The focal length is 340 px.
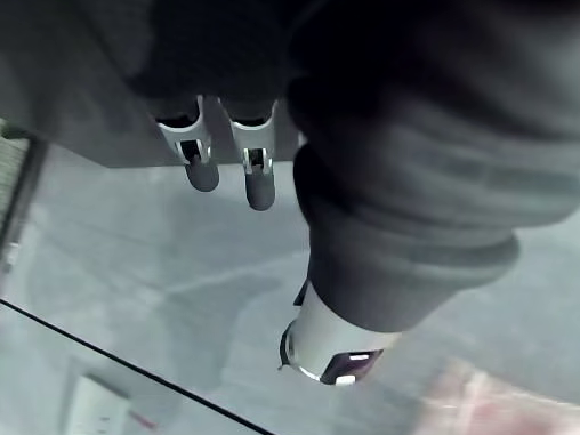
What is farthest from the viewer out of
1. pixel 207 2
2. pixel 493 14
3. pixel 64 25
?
pixel 64 25

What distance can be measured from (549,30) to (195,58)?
2.62 inches

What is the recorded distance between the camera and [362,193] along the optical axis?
0.197 ft

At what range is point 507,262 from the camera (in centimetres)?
7.0

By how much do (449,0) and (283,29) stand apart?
0.028 metres

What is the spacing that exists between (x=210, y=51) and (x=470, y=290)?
0.560 ft

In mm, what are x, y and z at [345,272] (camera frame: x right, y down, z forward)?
(12, 12, 74)

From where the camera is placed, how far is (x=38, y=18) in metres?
0.153

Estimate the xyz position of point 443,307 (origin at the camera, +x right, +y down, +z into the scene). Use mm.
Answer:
(86, 51, 187)

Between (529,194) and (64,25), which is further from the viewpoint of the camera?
(64,25)

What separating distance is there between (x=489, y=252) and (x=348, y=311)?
0.035 meters

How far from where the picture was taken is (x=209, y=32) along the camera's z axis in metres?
0.070

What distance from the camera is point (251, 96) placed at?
0.329 ft

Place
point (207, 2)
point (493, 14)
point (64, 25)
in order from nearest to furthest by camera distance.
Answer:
point (493, 14)
point (207, 2)
point (64, 25)

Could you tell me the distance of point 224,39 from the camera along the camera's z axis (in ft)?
0.233

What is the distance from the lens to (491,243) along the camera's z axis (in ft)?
0.208

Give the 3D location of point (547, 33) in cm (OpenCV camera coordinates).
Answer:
(2.9, -2.0, 4.0)

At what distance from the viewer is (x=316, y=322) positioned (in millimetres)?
99

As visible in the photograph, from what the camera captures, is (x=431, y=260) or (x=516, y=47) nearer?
(x=516, y=47)

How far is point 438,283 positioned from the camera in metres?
0.068

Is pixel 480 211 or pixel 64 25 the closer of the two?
pixel 480 211

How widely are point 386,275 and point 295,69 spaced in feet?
0.139
